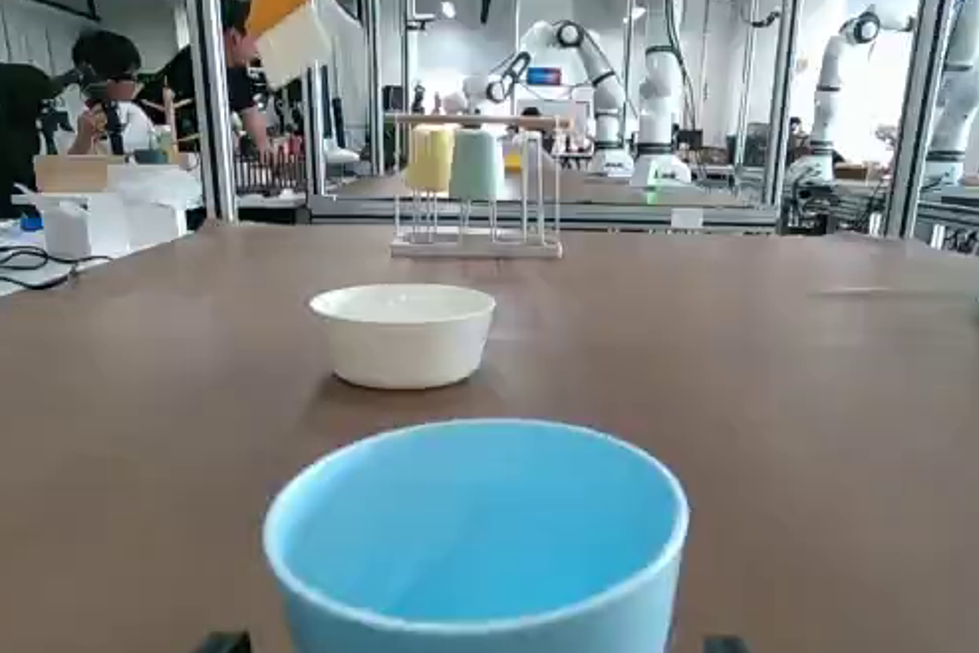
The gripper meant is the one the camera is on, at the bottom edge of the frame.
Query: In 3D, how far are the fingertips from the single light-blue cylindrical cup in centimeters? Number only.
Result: 4.7
